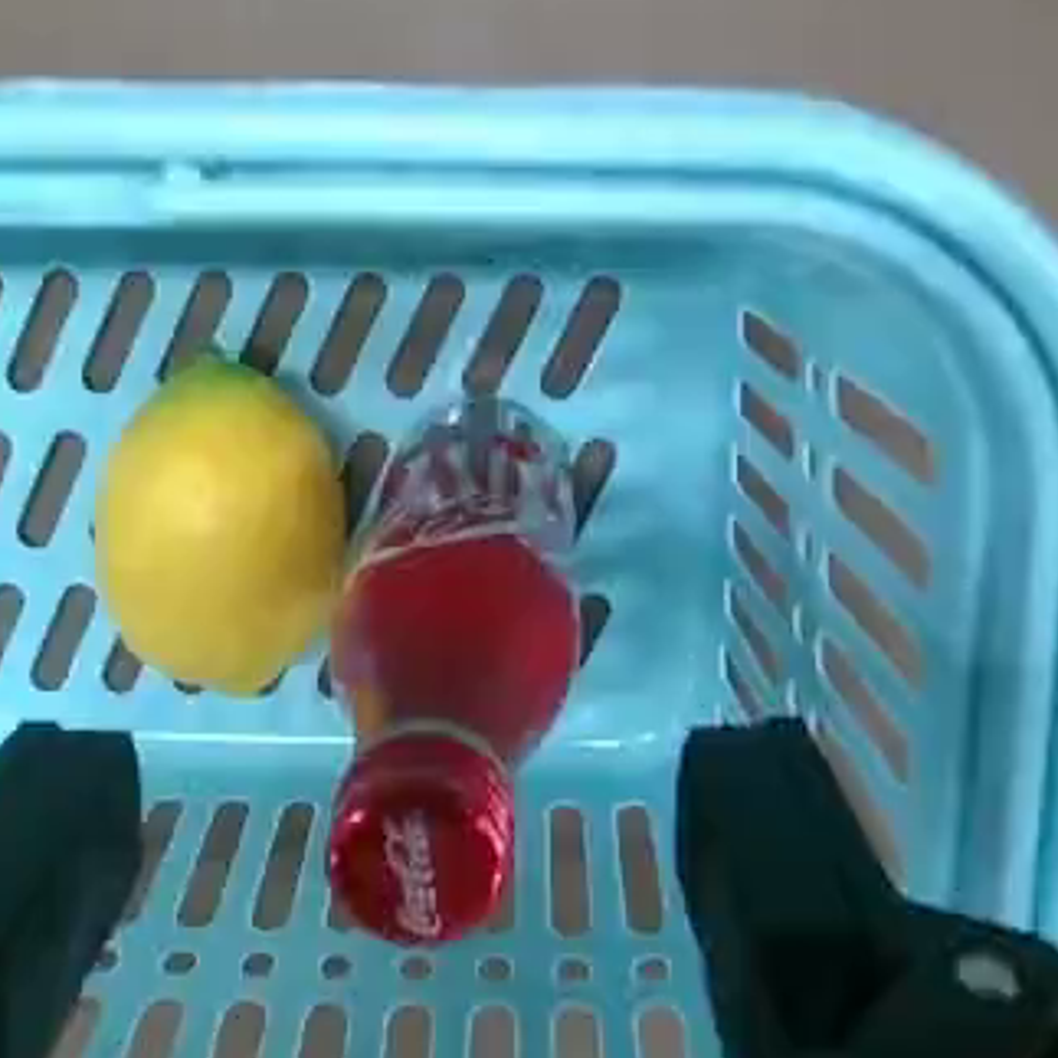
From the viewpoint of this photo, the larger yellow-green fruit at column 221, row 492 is 31.3 centimeters away.
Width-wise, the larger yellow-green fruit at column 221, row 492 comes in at 6.2 centimeters.
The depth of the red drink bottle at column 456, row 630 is 23.4 centimeters.
